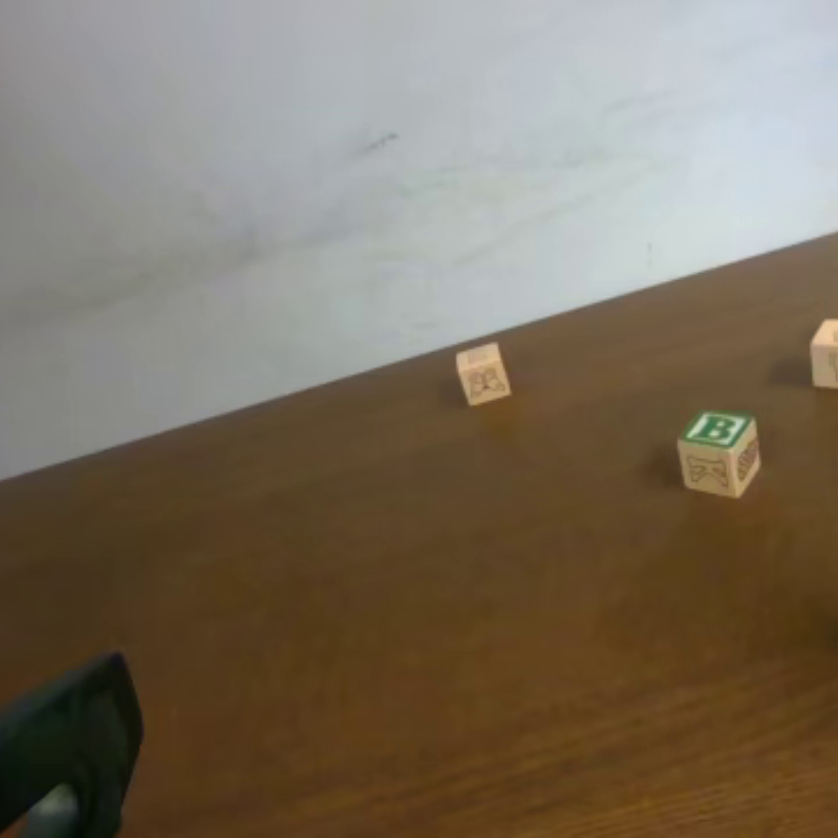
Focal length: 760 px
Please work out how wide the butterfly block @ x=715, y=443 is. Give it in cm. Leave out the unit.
4
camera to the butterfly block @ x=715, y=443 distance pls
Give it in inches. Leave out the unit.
15
